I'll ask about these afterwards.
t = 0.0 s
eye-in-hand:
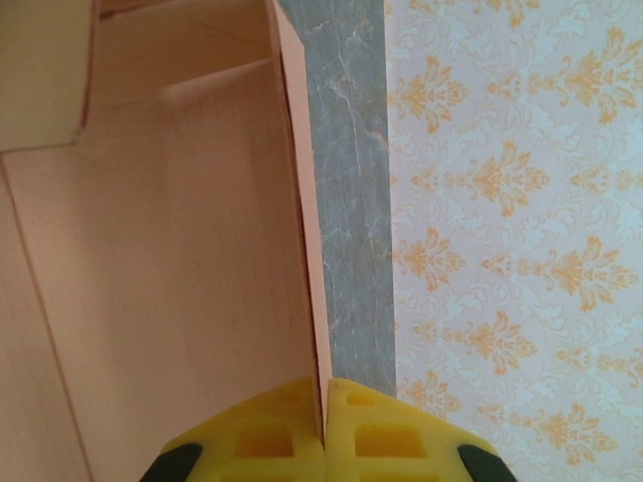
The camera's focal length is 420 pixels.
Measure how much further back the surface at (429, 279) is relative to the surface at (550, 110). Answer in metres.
About 0.081 metres.
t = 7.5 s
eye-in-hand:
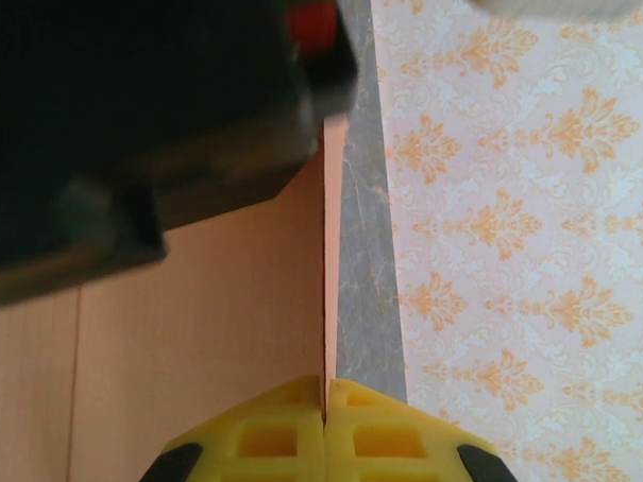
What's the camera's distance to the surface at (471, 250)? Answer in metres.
About 0.366 metres.
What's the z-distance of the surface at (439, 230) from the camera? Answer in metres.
About 0.377 metres.
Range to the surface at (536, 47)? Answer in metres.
About 0.308 metres.
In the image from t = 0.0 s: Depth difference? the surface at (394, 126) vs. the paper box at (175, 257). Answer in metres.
About 0.247 metres.
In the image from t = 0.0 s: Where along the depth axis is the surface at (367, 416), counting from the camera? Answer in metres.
About 0.073 metres.
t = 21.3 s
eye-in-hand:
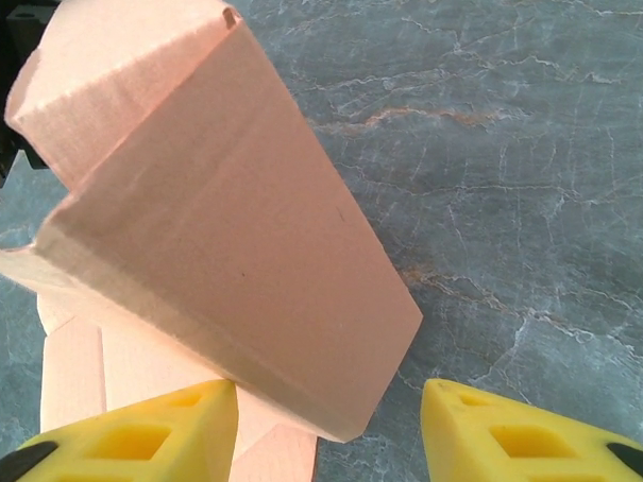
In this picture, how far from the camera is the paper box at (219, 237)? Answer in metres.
About 0.080 metres.
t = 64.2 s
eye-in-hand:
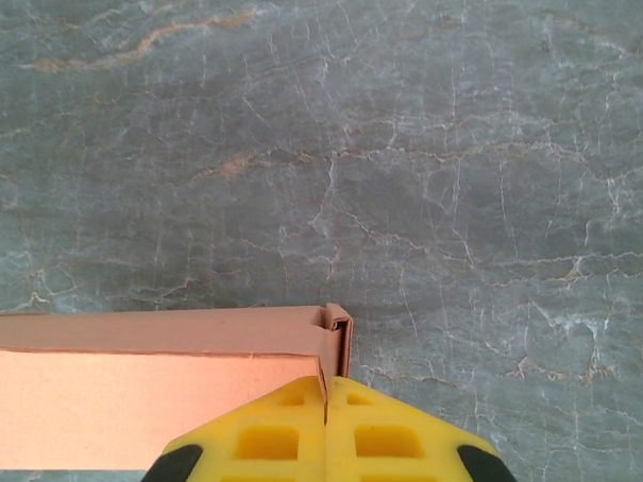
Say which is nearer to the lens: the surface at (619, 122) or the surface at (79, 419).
The surface at (79, 419).
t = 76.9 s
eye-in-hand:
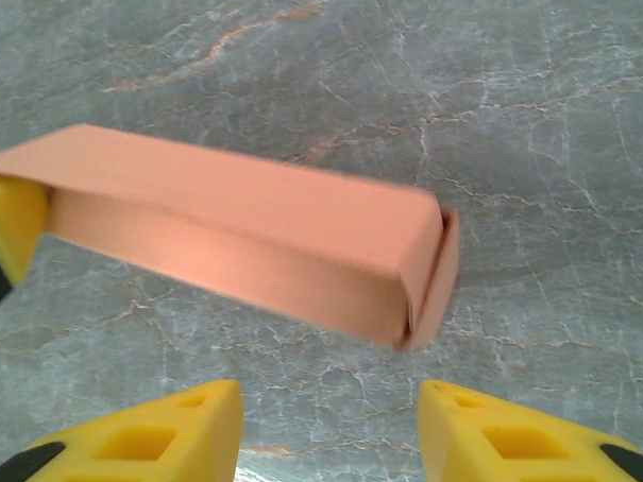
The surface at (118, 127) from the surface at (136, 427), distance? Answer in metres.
About 0.282 metres.
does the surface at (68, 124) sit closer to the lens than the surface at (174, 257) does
No.
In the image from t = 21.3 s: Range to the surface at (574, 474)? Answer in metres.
About 0.057 metres.
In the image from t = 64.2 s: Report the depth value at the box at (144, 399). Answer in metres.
About 0.109 metres.
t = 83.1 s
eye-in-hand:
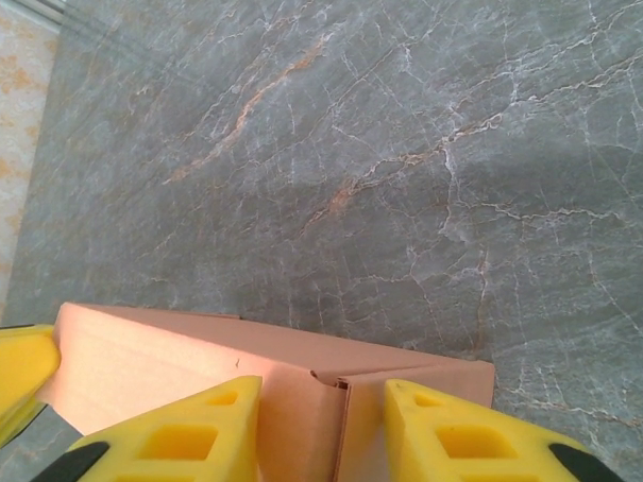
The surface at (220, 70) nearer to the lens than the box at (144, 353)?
No.
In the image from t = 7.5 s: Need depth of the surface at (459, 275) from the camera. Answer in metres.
About 0.376 metres.
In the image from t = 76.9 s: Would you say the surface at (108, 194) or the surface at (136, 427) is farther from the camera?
The surface at (108, 194).
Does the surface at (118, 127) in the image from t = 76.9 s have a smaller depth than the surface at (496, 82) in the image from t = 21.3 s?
No.
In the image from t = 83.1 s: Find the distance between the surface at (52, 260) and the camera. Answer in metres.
About 0.471 metres.
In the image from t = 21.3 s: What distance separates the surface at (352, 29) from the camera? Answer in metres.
About 0.319 metres.
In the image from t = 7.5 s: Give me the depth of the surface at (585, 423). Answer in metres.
About 0.346 metres.
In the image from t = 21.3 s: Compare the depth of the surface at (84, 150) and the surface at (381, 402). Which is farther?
The surface at (381, 402).
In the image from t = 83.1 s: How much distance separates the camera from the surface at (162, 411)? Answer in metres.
About 0.075 metres.
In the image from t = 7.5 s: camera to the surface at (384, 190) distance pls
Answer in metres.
About 0.377 metres.
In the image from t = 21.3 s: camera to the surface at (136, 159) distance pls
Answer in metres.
About 0.066 metres.
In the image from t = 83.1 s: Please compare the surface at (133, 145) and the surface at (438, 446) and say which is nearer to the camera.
The surface at (438, 446).
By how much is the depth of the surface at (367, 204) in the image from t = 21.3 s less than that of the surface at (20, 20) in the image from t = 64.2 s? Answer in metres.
0.050 metres.
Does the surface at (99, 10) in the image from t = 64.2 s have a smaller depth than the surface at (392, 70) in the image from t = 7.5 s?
Yes.
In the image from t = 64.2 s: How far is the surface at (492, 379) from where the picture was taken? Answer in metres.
About 0.204 metres.
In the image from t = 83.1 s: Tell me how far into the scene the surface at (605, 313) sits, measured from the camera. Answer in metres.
About 0.140 metres.
